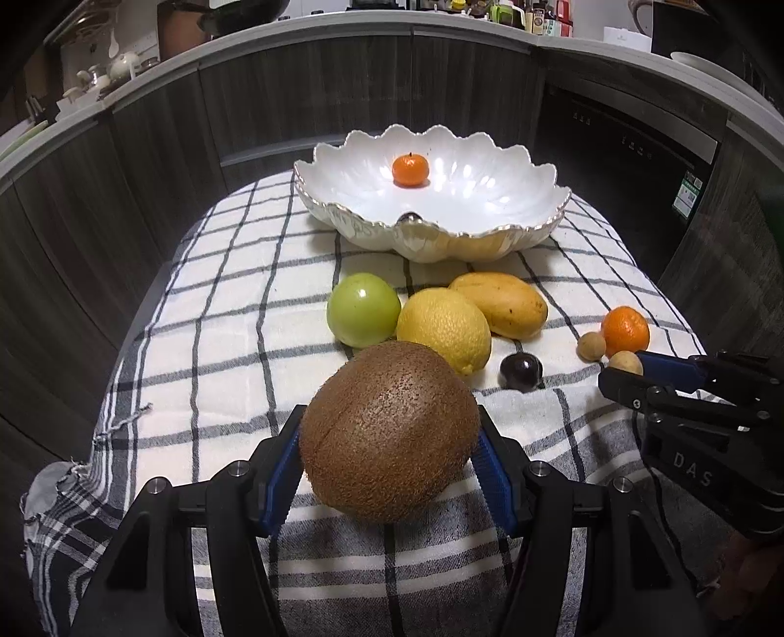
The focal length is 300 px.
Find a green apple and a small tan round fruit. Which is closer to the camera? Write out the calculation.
Green apple: at (363, 308), depth ≈ 17.9 cm
Small tan round fruit: at (627, 361), depth ≈ 13.6 cm
Compare the depths: 13.6 < 17.9
Closer: small tan round fruit
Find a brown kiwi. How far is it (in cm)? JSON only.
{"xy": [390, 429], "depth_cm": 7.7}
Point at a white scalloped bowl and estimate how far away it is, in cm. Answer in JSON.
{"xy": [485, 202], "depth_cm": 33.0}
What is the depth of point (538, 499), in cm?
6.1
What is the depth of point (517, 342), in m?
0.207
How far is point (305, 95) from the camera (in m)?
0.611
